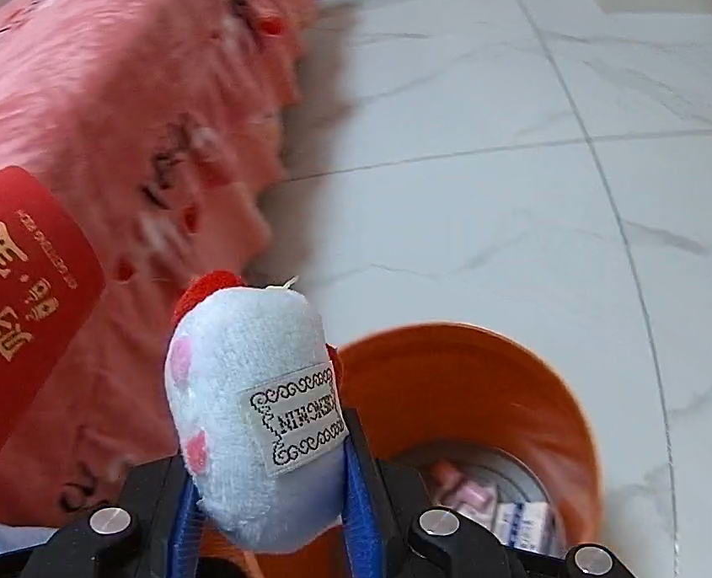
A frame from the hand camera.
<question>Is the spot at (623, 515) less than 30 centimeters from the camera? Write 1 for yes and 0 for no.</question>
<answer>0</answer>
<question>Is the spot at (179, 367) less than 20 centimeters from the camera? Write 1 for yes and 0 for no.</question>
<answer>1</answer>
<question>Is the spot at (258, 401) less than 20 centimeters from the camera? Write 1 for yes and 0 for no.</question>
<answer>1</answer>
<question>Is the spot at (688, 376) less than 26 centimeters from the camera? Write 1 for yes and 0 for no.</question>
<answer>0</answer>
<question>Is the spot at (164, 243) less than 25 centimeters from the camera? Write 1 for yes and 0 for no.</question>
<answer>0</answer>
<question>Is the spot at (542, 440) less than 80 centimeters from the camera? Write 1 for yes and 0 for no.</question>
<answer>1</answer>
